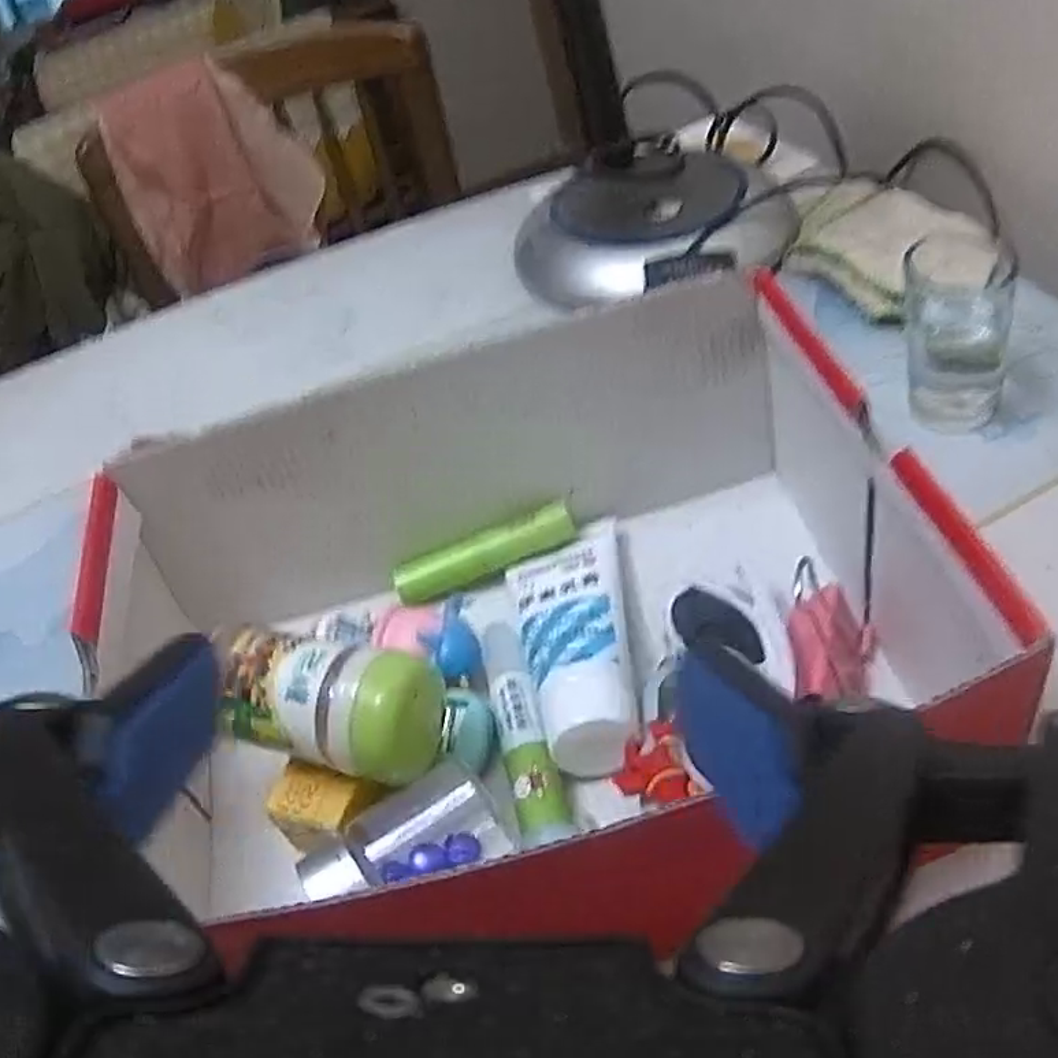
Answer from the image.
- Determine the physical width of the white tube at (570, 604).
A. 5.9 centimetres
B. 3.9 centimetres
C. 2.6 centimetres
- B.
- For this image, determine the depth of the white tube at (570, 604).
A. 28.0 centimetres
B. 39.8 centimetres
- B.
